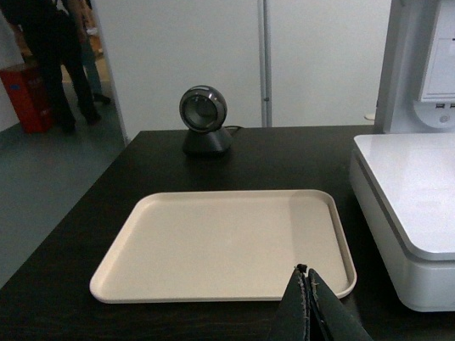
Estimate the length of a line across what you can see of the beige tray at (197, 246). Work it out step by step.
Real span ≈ 30.5 cm
Opposite edges: (109, 248), (345, 243)
Apparent span = √((345 − 109)² + (248 − 243)²) = 236 px
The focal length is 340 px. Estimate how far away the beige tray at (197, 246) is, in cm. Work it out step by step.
Distance = focal length × real span ÷ apparent span = 340 × 30.5 ÷ 236 = 43.9 cm
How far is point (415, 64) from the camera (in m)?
0.55
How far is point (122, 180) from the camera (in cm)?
62.6
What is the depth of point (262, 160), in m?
0.69
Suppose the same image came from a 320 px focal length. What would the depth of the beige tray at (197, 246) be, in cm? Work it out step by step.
Distance = focal length × real span ÷ apparent span = 320 × 30.5 ÷ 236 = 41.4 cm
